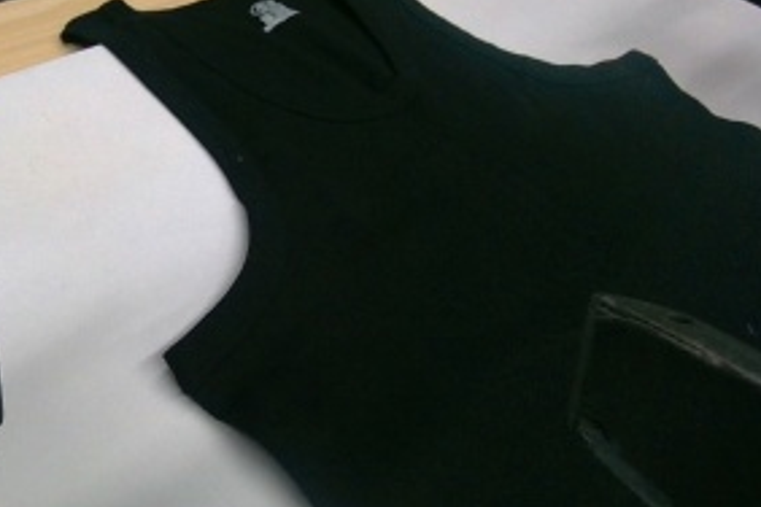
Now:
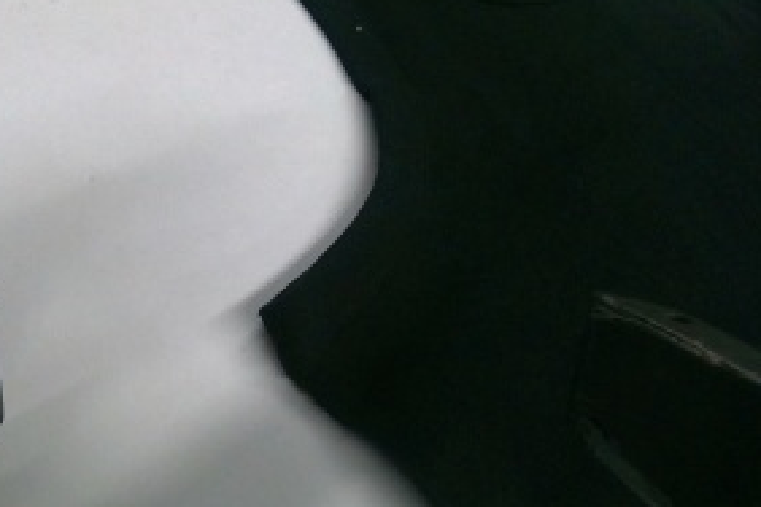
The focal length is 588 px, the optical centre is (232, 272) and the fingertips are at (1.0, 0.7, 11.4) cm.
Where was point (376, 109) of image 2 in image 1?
[250, 214]
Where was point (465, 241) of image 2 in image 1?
[308, 297]
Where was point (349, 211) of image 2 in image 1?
[225, 288]
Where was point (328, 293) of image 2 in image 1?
[208, 341]
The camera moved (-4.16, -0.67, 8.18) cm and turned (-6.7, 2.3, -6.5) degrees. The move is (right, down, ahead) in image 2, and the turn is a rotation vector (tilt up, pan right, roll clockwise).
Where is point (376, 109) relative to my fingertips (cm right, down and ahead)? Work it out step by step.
Same point in image 1: (250, 214)
Lens distortion: small
Corrected for the turn = (250, 214) rotated by (6.7, -2.3, 6.5) degrees = (237, 145)
Shift in x = 237 - 376 = -139 px
Pixels from centre = 237 - 232 = 5 px
Depth = (focal length * move right - pixels from centre * move ahead) / shift = (588 * (-4.16) - 5 * 8.18) / (-139) = (-2446.08 - 40.9) / (-139) = -2486.98 / (-139) = 17.9 cm
Right of the camera = (x - centre x) * depth / focal length = (376 - 232) * 17.9 / 588 = 4.4 cm
Down from the camera = (y - centre y) * depth / focal length = (109 - 272) * 17.9 / 588 = -5.0 cm
From the fingertips = (right, down, depth) - fingertips = (4.4, -5.0, 17.9) - (1.0, 0.7, 11.4) = (3.4, -5.7, 6.5) cm
Would closing now pinch that exact spot? no
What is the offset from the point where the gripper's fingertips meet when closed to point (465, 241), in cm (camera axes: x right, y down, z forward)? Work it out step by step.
Same point in image 1: (308, 297)
Lens distortion: small
Corrected for the turn = (308, 297) rotated by (6.7, -2.3, 6.5) degrees = (285, 235)
Shift in x = 285 - 465 = -180 px
Pixels from centre = 285 - 232 = 53 px
Depth = (focal length * move right - pixels from centre * move ahead) / shift = (588 * (-4.16) - 53 * 8.18) / (-180) = (-2446.08 - 433.54) / (-180) = -2879.62 / (-180) = 16.0 cm
Right of the camera = (x - centre x) * depth / focal length = (465 - 232) * 16.0 / 588 = 6.3 cm
Down from the camera = (y - centre y) * depth / focal length = (241 - 272) * 16.0 / 588 = -0.8 cm
From the fingertips = (right, down, depth) - fingertips = (6.3, -0.8, 16.0) - (1.0, 0.7, 11.4) = (5.3, -1.5, 4.6) cm
Would closing now pinch that exact spot? no
